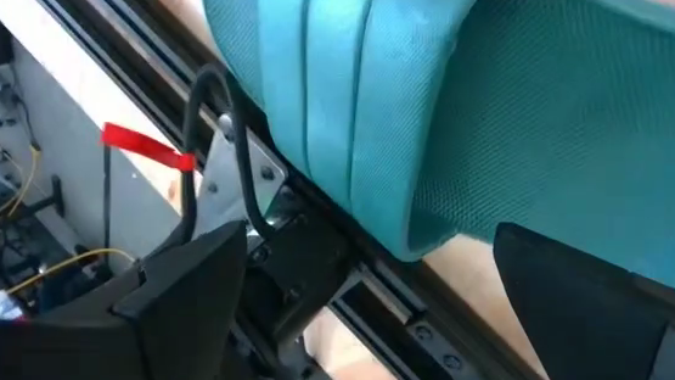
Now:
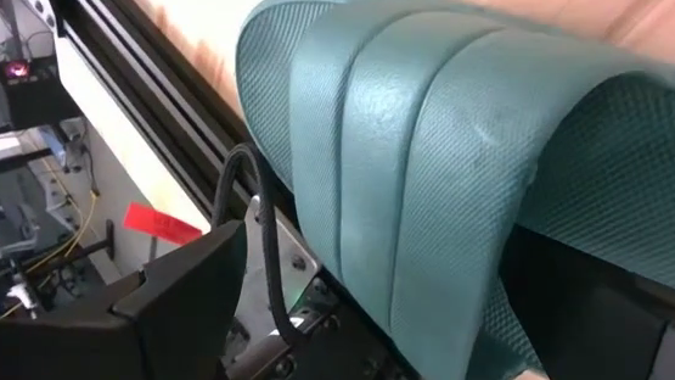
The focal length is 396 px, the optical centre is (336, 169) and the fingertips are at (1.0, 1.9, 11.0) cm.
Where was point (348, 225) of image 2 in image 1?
[313, 118]
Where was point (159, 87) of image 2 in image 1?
[116, 11]
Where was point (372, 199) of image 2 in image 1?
[334, 87]
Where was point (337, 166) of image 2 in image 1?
[303, 63]
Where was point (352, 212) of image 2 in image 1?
[316, 105]
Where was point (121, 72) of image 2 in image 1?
out of view
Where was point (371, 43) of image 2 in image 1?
out of view
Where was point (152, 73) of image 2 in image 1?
out of view
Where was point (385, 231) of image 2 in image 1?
[345, 112]
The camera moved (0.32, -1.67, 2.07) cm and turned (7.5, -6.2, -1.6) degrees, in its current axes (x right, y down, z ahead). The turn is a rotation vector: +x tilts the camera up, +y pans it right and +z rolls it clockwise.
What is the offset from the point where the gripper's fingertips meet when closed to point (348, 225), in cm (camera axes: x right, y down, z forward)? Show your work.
In image 1: (313, 118)
Lens distortion: small
Without the rotation = (313, 118) rotated by (-7.5, 6.2, 1.6) degrees = (357, 170)
Parallax in y = 170 − 225 = -55 px
Pixels from centre = 170 − 169 = 1 px
Depth = (focal length × move down − pixels from centre × move ahead) / parallax = (396 × (-1.67) − 1 × 2.07) / (-55) = (-661.32 − 2.07) / (-55) = -663.39 / (-55) = 12.1 cm
Right of the camera = (x − centre x) × depth / focal length = (348 − 336) × 12.1 / 396 = 0.4 cm
Down from the camera = (y − centre y) × depth / focal length = (225 − 169) × 12.1 / 396 = 1.7 cm
Offset = (right, down, depth) − fingertips = (0.4, 1.7, 12.1) − (1.0, 1.9, 11.0) = (-0.6, -0.2, 1.1) cm
Between the fingers? maybe
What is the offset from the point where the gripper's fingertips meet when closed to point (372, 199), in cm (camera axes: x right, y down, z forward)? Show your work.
In image 1: (334, 87)
Lens distortion: small
Without the rotation = (334, 87) rotated by (-7.5, 6.2, 1.6) degrees = (378, 140)
Parallax in y = 140 − 199 = -59 px
Pixels from centre = 140 − 169 = -29 px
Depth = (focal length × move down − pixels from centre × move ahead) / parallax = (396 × (-1.67) − (-29) × 2.07) / (-59) = (-661.32 − (-60.03)) / (-59) = -601.29 / (-59) = 10.2 cm
Right of the camera = (x − centre x) × depth / focal length = (372 − 336) × 10.2 / 396 = 0.9 cm
Down from the camera = (y − centre y) × depth / focal length = (199 − 169) × 10.2 / 396 = 0.8 cm
Offset = (right, down, depth) − fingertips = (0.9, 0.8, 10.2) − (1.0, 1.9, 11.0) = (-0.1, -1.1, -0.8) cm
Between the fingers? maybe
